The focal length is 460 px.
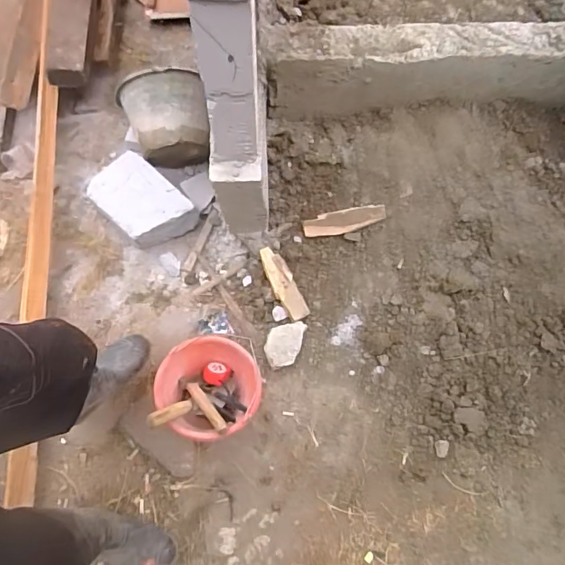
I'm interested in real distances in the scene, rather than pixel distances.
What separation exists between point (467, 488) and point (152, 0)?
189.0 cm

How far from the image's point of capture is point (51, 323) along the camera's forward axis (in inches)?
28.36

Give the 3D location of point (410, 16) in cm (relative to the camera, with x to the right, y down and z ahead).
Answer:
(38.4, -80.0, 138.1)

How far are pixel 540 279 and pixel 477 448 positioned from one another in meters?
0.479

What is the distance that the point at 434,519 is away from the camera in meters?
1.120

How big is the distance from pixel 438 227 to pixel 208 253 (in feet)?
2.204

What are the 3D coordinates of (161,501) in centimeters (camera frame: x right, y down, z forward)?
(-29.3, 53.0, 111.2)

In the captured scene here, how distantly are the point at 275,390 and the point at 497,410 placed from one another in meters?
0.581

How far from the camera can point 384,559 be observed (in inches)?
43.00

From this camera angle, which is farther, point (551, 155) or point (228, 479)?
point (551, 155)

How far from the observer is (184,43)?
1.656 metres

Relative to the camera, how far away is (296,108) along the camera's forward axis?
131.9 cm

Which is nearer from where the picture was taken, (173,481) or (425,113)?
(173,481)

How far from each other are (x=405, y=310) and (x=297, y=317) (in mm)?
299

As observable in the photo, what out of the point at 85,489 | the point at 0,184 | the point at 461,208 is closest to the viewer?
the point at 85,489

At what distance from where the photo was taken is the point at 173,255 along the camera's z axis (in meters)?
1.355

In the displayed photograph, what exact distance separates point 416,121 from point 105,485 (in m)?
1.292

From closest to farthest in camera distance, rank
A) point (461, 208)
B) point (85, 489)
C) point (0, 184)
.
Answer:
1. point (85, 489)
2. point (461, 208)
3. point (0, 184)

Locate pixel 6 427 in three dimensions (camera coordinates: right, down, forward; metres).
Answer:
(-0.393, 0.206, 0.654)

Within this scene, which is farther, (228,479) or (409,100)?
(409,100)

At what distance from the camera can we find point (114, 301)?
1301mm

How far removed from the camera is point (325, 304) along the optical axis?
1.296m

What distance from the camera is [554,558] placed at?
108.2 centimetres
